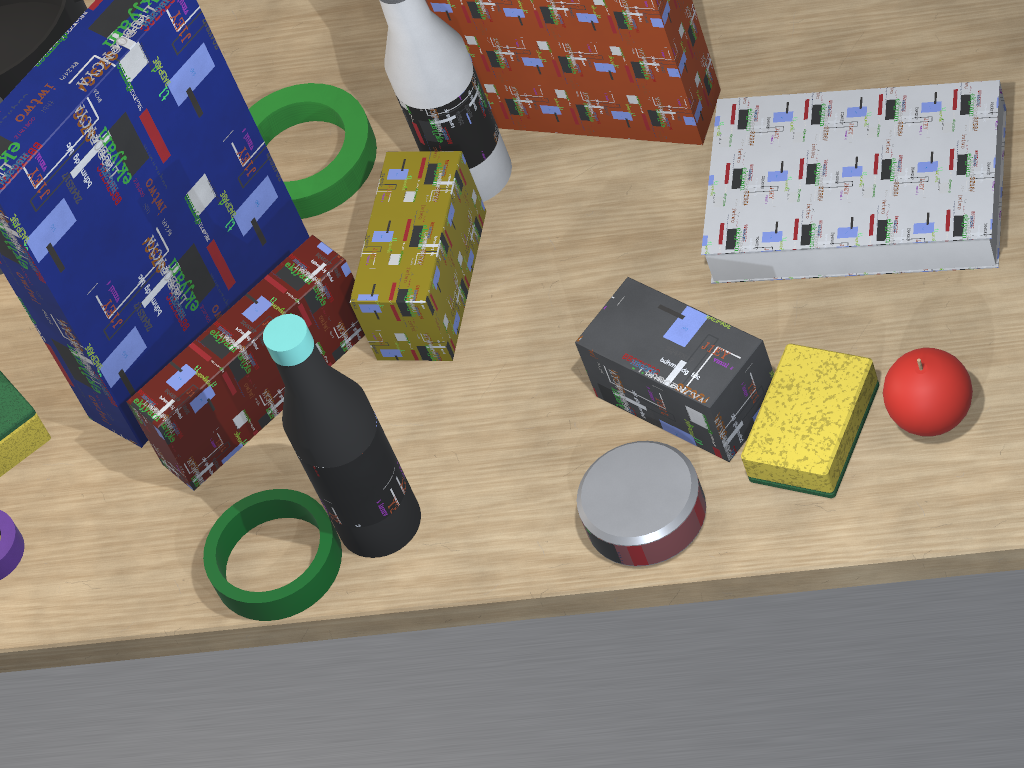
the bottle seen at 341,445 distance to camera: 8.4 feet
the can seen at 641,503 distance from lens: 8.5 feet
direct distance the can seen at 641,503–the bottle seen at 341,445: 0.7 feet
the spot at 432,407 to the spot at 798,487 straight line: 0.9 feet
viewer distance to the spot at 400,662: 11.6 feet
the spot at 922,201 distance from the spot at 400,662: 3.4 feet
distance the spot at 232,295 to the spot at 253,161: 0.4 feet
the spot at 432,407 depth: 8.9 feet
